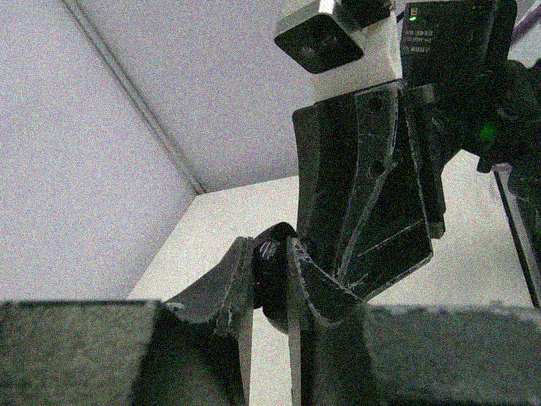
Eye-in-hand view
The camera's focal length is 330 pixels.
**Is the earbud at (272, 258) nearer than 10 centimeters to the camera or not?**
nope

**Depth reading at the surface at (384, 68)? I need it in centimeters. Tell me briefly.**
18.5 centimeters or so.

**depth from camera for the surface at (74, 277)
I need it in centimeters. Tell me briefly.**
Roughly 63.7 centimeters from the viewpoint.

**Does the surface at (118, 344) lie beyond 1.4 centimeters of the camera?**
yep

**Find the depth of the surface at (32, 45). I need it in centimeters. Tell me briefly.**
62.5 centimeters.

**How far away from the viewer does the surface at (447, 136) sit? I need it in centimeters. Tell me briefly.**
It's roughly 22.3 centimeters from the lens.

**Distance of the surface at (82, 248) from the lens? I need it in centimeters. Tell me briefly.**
The depth is 65.7 centimeters.

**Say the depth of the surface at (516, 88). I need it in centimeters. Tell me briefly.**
I'd say 23.1 centimeters.

